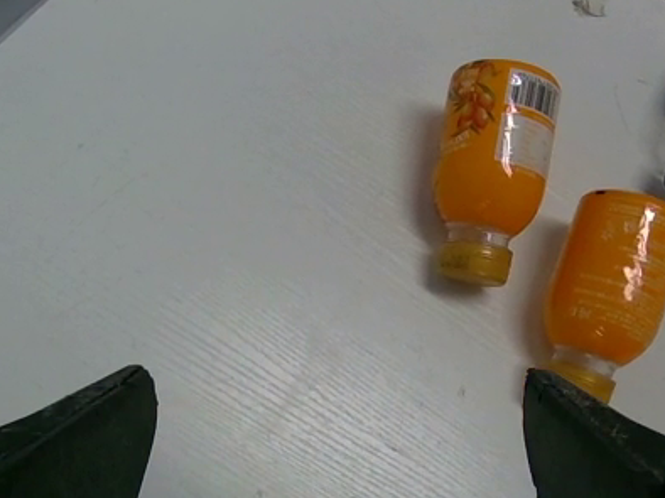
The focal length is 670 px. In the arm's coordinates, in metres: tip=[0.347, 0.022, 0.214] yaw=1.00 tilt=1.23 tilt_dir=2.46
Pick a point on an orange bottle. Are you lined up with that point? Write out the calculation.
Orange bottle: pixel (502, 100)
Going straight down, the gripper lands at: (238, 465)
Offset right in the image: about 0.117 m
Offset up in the image: about 0.184 m
Image right, in the arm's axes = (cos(yaw), sin(yaw)) = (cos(1.00), sin(1.00)) = (0.540, 0.841)
Image up, in the arm's axes = (-sin(yaw), cos(yaw)) = (-0.841, 0.540)
Move = offset right * image right + offset up * image up = 0.117 * (0.540, 0.841) + 0.184 * (-0.841, 0.540) = (-0.092, 0.198) m
Goal = tip + move = (0.347, 0.022) + (-0.092, 0.198) = (0.255, 0.220) m
Distance to move = sqrt((-0.092)^2 + 0.198^2) = 0.218 m
Lined up (within 0.02 m)? 0.218 >= 0.02, so no
